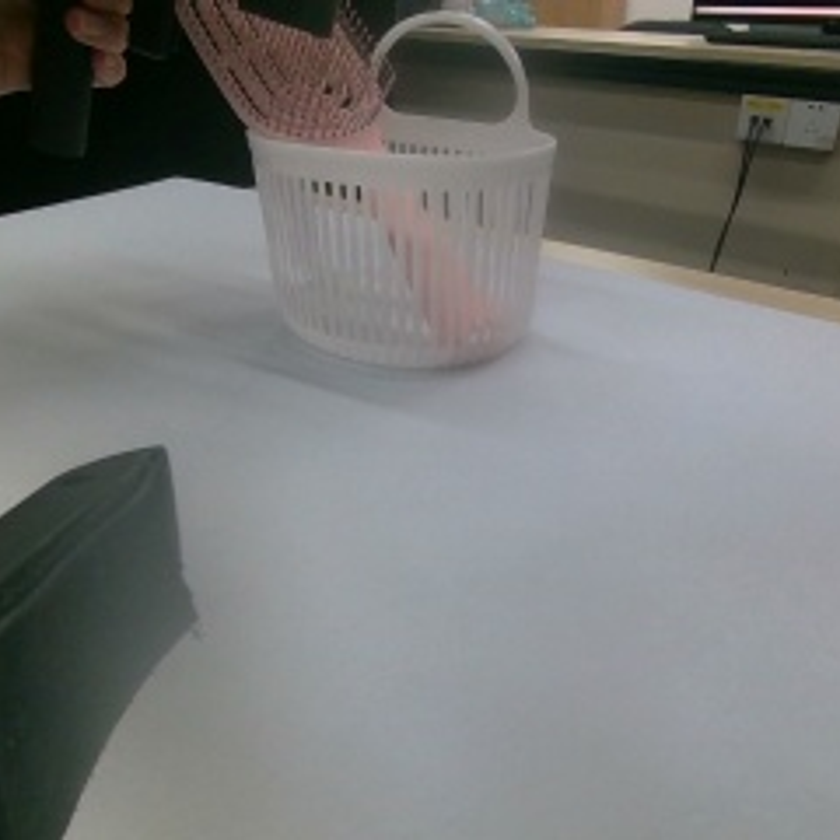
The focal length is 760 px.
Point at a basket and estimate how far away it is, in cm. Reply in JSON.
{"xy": [404, 215], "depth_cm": 30.0}
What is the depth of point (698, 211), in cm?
150.0
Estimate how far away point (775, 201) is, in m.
1.419
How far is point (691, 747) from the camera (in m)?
0.175
